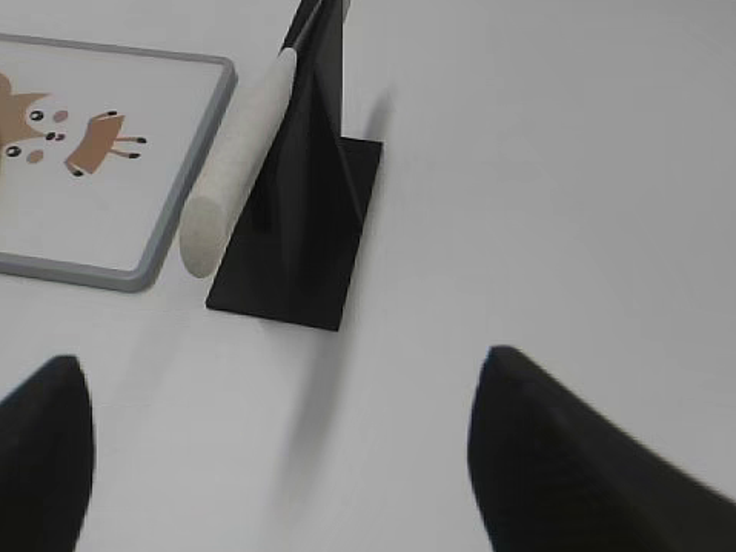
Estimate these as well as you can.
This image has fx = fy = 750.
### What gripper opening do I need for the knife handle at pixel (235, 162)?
Best guess: 2.2 cm.

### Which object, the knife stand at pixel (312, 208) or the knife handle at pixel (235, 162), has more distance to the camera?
The knife stand is further.

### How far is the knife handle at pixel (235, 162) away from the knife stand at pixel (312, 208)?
It comes to 14.3 cm.

